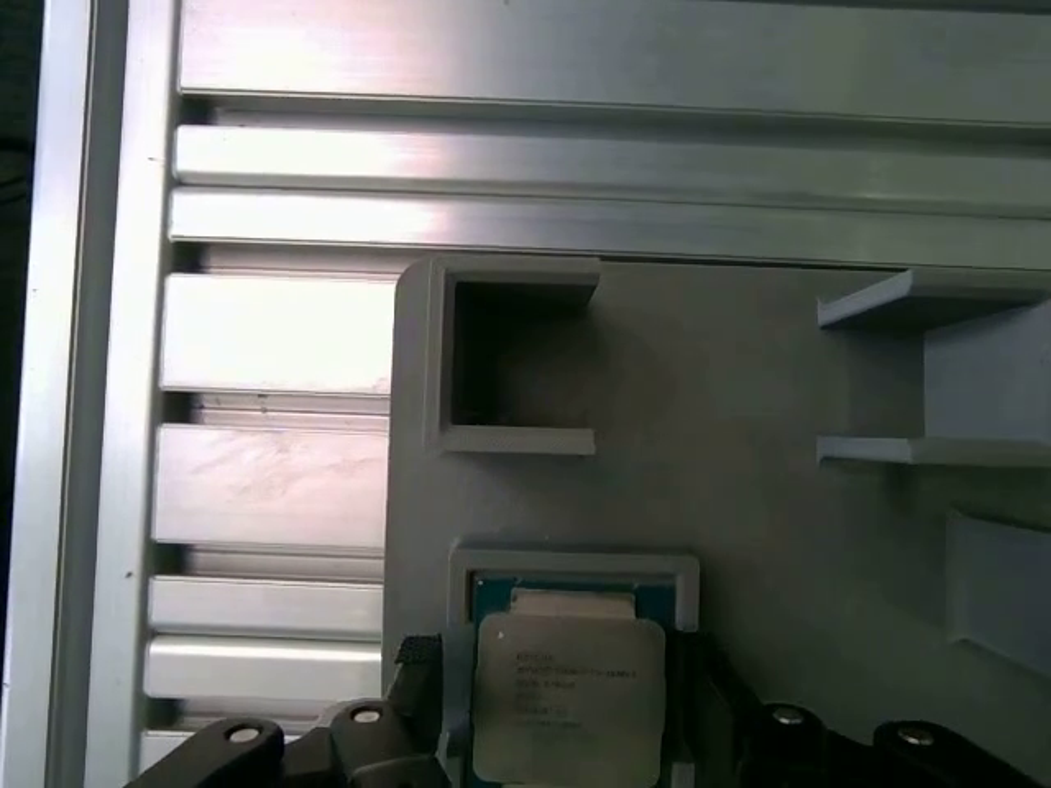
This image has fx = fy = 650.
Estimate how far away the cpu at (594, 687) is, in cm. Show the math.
Physical size ≈ 4.3 cm
Edge pixels: (473, 687), (665, 687)
Apparent size = 665 - 473 = 192 px
Depth = focal length × physical size / apparent size = 650 × 4.3 / 192 = 14.6 cm
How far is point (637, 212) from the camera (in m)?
0.172
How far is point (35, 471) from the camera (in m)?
0.168
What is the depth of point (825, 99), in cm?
17.3
